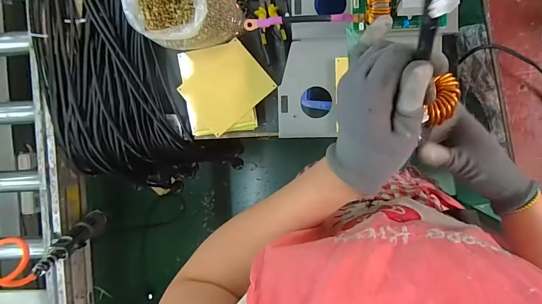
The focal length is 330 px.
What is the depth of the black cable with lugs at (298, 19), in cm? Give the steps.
Edge pixels: (243, 25), (353, 15)
Real span ≈ 17.8 cm
Span in the image = √((353 − 243)² + (25 − 15)²) = 110 px
Distance from the camera = focal length × real span ÷ span in the image = 330 × 17.8 ÷ 110 = 53.4 cm
